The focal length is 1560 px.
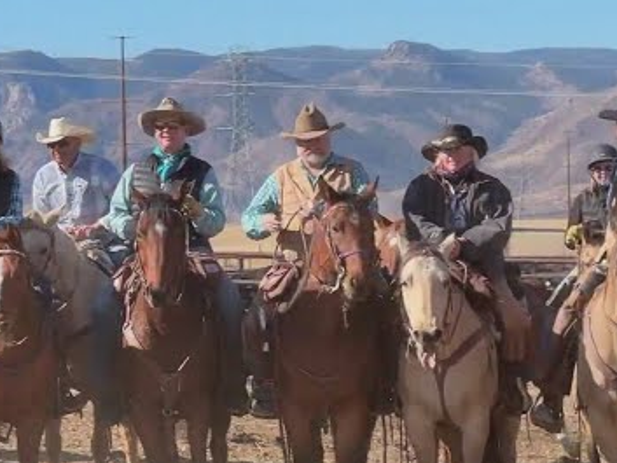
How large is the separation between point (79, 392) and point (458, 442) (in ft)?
9.59

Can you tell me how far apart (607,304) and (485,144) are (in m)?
2.01

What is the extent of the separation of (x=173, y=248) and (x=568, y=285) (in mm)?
3202

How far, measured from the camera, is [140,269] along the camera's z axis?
1039 cm

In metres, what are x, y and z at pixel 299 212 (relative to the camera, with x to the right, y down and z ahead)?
(-0.06, -0.14, 10.99)

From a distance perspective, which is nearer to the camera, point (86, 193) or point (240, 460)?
point (86, 193)

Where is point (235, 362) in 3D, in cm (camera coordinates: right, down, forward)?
(-53, 95, 1125)

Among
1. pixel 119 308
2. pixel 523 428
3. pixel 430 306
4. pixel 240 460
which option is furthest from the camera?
pixel 523 428

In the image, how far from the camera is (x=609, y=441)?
32.6ft

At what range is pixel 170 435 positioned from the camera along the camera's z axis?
1085 cm

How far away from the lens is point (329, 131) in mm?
11545

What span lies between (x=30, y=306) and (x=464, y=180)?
317 cm

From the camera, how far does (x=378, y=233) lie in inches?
427

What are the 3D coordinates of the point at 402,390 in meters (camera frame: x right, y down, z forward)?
(0.64, 1.08, 10.52)

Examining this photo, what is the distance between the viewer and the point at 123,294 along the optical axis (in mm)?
11058

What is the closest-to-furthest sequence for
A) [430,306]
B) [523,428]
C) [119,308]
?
[430,306]
[119,308]
[523,428]

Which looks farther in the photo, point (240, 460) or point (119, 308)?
point (240, 460)

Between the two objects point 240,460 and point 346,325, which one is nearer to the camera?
point 346,325

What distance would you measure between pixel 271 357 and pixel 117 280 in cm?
120

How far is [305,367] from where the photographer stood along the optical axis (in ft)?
34.9

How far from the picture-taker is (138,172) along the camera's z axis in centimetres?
1076

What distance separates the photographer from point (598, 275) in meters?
9.95

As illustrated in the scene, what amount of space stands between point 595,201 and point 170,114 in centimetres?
332
